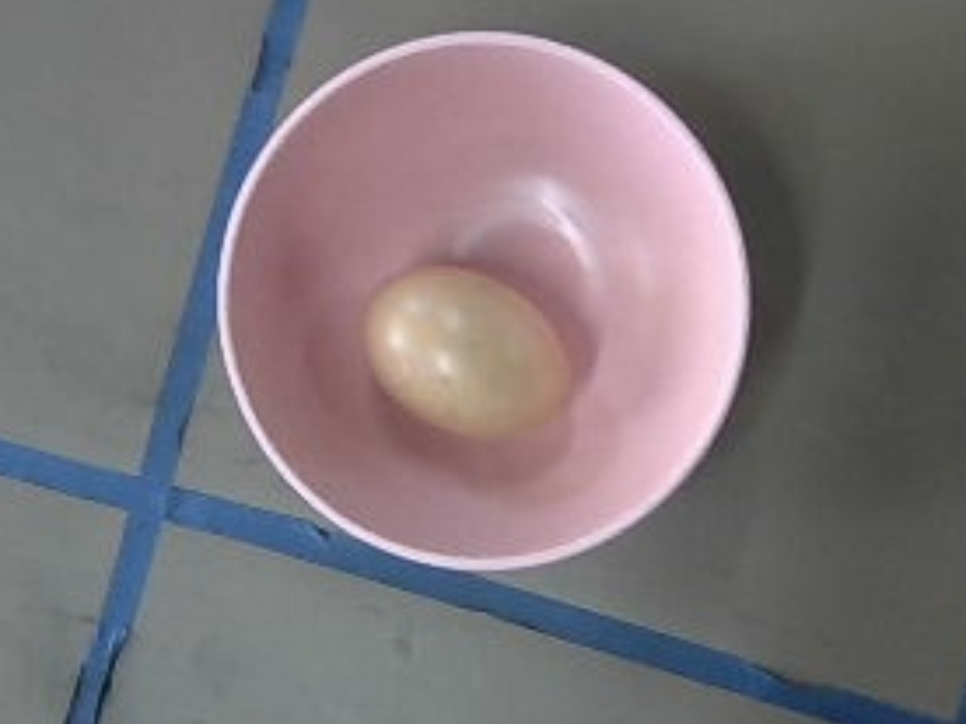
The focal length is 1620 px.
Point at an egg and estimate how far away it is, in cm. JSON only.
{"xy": [463, 348], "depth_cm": 42.7}
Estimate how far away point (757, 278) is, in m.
0.462
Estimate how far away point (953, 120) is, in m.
0.461
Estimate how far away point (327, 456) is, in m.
0.427
